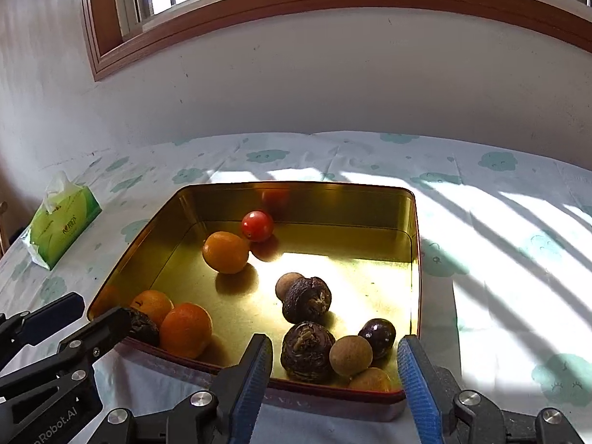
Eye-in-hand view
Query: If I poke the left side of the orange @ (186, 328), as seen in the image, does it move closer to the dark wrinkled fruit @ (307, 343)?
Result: Yes
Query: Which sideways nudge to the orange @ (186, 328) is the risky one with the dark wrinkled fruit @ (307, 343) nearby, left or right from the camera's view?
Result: Right
